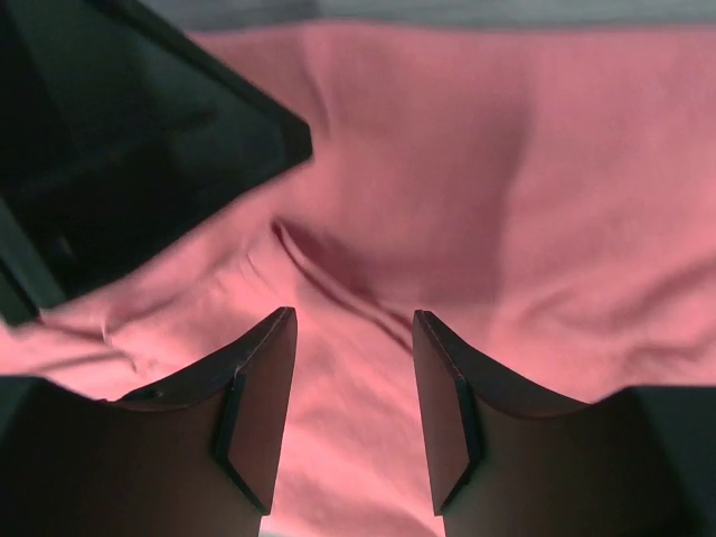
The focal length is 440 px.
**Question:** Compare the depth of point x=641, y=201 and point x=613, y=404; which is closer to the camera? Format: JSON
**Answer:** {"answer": "point x=613, y=404"}

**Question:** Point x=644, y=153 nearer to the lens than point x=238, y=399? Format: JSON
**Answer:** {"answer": false}

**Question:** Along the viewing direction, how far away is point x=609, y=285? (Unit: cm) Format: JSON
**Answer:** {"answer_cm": 14.7}

